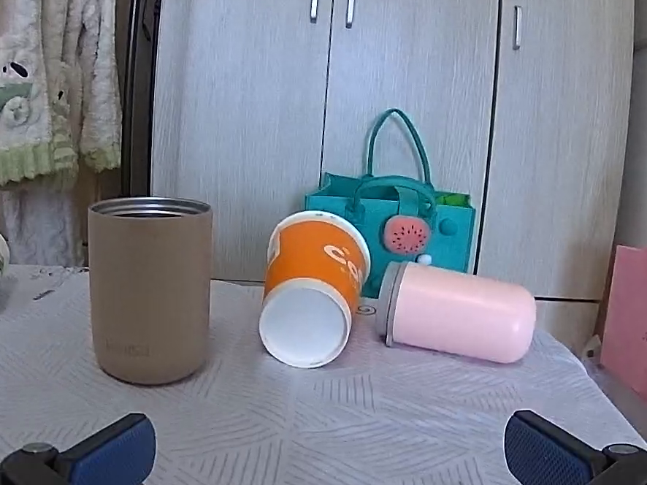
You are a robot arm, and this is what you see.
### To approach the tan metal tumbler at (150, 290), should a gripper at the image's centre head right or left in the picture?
Left

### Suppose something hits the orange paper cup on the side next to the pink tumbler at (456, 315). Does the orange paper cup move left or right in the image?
Left

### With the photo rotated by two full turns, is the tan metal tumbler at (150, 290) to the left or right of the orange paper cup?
Left

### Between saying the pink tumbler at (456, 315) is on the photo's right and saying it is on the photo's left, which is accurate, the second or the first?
The first

